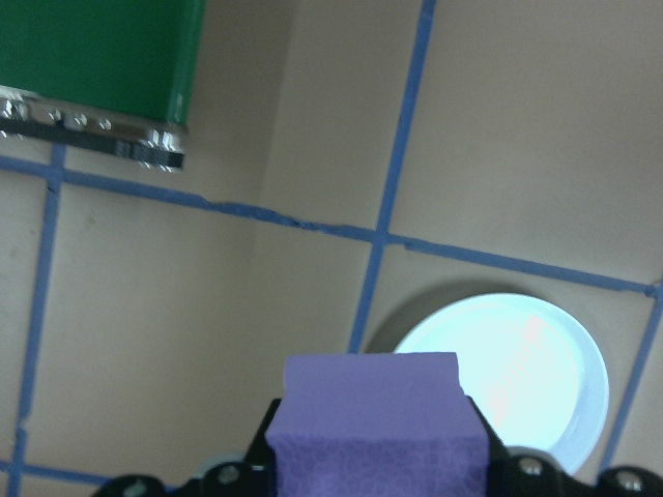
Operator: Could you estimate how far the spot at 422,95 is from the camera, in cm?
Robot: Somewhere near 35.0 cm.
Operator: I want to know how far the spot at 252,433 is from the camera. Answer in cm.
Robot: 38.8 cm from the camera.
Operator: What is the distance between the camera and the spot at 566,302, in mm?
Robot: I'd estimate 386 mm.
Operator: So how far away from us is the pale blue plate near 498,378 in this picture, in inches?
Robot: Depth: 15.4 in.
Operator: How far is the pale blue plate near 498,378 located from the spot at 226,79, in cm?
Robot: It's about 31.4 cm.
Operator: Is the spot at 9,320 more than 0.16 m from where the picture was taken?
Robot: Yes
